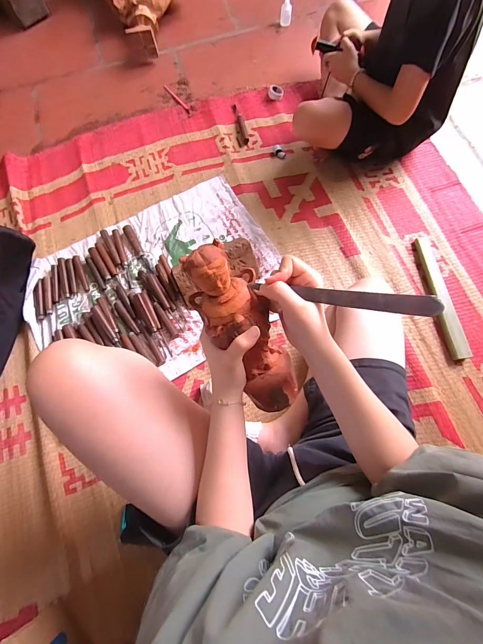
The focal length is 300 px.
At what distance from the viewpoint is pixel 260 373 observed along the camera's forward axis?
1.417 ft

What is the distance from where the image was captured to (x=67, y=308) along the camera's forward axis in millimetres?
800

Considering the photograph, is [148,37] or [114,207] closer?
[114,207]

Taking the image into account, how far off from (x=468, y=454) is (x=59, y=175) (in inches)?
46.64

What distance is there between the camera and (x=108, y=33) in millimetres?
1142

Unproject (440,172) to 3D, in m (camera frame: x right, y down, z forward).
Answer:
(0.571, -0.429, 0.876)

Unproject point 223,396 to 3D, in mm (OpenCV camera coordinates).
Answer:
(-22, 92, 375)

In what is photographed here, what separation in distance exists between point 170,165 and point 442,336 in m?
0.898

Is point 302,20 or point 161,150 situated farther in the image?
point 302,20

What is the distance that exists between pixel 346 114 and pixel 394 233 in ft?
1.052

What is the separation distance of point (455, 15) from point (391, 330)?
1.837 ft

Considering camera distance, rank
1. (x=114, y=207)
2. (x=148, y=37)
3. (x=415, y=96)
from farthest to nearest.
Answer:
(x=148, y=37) → (x=114, y=207) → (x=415, y=96)

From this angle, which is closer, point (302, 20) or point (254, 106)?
point (254, 106)

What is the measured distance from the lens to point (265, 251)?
81.8 centimetres

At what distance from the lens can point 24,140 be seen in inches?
39.62

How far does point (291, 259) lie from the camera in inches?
13.27

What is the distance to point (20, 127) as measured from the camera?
3.398 ft

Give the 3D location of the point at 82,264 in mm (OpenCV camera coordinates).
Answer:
(-432, -157, 830)

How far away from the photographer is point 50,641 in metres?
0.520

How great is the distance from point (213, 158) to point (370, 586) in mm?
1014

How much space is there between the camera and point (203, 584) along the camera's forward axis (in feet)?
0.917

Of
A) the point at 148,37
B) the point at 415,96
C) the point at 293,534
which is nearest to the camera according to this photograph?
the point at 293,534

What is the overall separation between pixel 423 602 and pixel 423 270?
75.8cm
